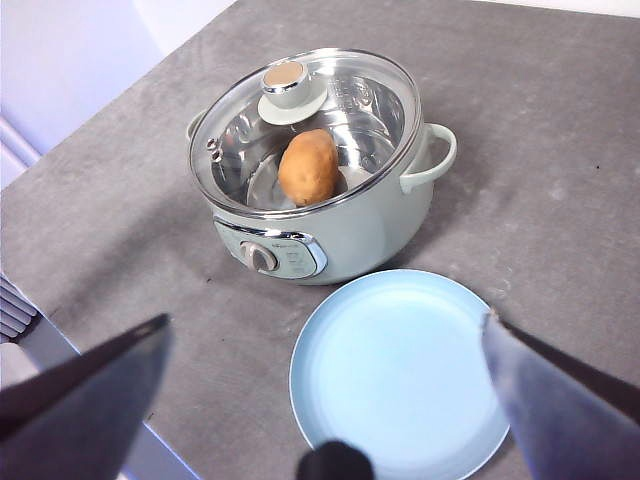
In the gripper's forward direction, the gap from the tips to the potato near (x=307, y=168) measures 13.7 in.
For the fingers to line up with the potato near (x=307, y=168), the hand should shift 0.8 in left.
